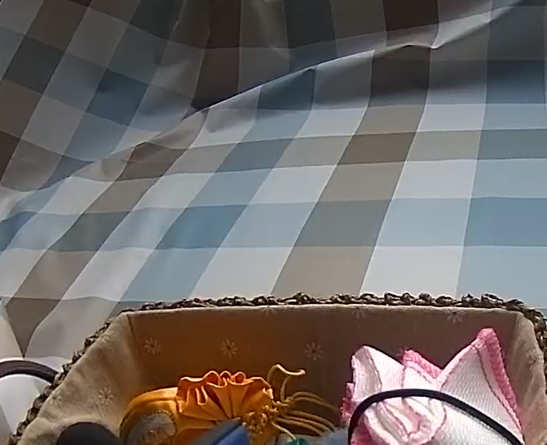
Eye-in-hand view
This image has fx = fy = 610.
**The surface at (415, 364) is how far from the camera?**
About 21.0 cm

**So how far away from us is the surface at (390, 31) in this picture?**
About 68.4 cm

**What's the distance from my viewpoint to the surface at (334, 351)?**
About 30.2 cm

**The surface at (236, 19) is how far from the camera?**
About 73.7 cm

